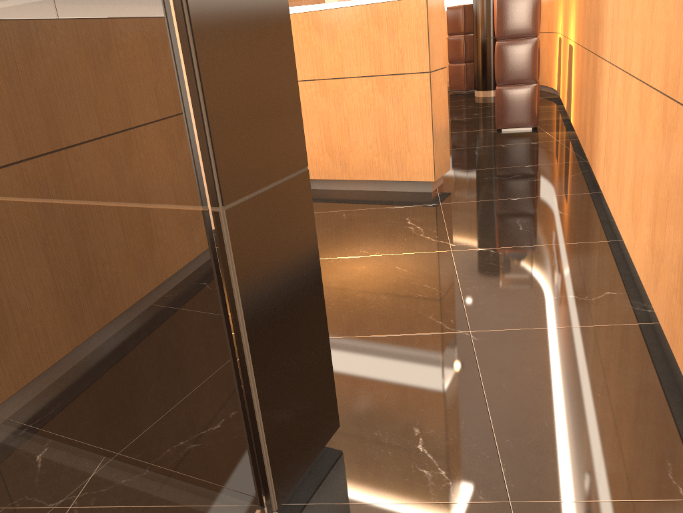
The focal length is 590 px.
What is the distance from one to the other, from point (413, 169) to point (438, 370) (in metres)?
2.65

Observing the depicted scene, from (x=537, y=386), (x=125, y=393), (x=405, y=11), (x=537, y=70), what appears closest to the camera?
(x=125, y=393)

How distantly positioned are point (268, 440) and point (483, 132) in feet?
19.9

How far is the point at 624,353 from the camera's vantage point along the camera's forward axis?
2309 mm

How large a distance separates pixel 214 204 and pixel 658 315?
72.6 inches

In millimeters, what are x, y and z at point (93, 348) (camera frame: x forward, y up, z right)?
(977, -152, -411)

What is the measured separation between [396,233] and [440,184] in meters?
1.23

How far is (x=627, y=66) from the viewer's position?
120 inches

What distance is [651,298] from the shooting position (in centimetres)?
243

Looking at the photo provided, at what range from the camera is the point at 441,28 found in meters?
4.53

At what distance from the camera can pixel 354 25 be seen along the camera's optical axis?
450 cm

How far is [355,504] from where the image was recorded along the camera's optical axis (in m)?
1.72

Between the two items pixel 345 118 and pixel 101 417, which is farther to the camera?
pixel 345 118

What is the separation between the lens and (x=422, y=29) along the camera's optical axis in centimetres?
429

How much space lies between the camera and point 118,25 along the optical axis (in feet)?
3.39

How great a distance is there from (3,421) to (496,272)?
2.69 m

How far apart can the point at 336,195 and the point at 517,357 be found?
287 centimetres

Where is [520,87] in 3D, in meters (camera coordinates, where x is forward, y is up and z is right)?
(6.67, 1.90, 2.02)

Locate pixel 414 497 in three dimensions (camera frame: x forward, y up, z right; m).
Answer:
(1.72, -0.70, 0.21)

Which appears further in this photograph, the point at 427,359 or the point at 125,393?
the point at 427,359

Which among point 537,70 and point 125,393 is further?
point 537,70

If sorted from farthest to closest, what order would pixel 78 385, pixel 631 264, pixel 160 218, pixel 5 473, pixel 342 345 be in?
pixel 631 264 → pixel 342 345 → pixel 160 218 → pixel 78 385 → pixel 5 473

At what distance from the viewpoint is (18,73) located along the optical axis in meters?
0.83
